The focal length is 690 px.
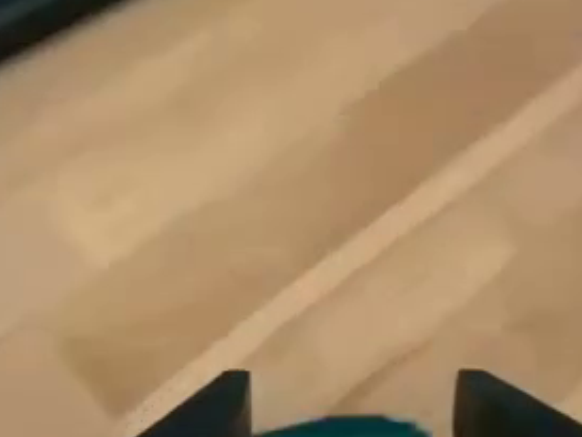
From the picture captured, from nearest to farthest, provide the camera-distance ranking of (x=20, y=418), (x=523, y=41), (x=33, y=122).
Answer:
(x=20, y=418)
(x=33, y=122)
(x=523, y=41)

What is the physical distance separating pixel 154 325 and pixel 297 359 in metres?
0.050

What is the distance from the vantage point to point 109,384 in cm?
22.0

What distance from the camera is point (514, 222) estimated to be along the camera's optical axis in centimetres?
27.7

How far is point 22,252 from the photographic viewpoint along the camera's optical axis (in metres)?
0.239

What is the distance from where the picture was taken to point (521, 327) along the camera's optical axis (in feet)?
0.833

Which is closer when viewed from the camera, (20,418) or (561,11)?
(20,418)

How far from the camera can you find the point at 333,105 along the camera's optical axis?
11.52 inches

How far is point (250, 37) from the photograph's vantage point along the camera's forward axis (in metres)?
0.304

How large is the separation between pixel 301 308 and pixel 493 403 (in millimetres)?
157

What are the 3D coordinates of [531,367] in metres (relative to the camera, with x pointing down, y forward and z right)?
(0.054, 0.246, 0.086)

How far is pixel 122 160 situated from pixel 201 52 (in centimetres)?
6.3

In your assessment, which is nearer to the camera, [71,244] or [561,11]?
[71,244]

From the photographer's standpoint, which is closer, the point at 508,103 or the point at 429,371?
the point at 429,371

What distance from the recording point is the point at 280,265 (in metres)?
0.252

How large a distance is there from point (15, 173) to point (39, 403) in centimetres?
8.8

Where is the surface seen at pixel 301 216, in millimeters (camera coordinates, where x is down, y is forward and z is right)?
(0, 263, 4)

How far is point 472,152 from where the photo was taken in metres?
0.291

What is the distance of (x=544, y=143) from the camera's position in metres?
0.299

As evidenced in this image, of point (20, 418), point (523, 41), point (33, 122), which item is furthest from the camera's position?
point (523, 41)

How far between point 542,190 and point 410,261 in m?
0.069

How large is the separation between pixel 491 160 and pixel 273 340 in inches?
4.81

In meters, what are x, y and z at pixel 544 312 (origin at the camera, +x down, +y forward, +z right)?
(0.035, 0.258, 0.095)
